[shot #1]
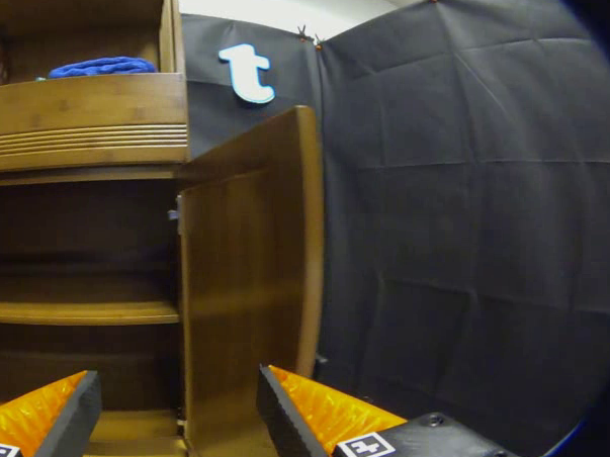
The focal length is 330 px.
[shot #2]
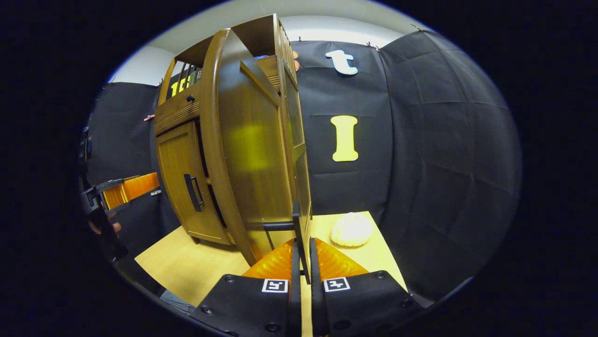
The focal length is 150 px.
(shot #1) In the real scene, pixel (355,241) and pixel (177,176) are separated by 82 cm, point to point.
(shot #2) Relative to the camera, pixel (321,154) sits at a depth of 87 cm.
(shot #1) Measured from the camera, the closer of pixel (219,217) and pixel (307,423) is pixel (307,423).
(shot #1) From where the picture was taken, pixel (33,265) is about 55 cm away.
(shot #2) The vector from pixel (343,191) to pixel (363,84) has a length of 83 cm.
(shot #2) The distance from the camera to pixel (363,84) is 77 cm.
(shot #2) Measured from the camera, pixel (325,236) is 61 cm away.
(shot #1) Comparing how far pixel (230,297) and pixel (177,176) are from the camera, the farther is pixel (177,176).
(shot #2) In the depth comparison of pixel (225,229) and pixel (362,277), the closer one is pixel (362,277).
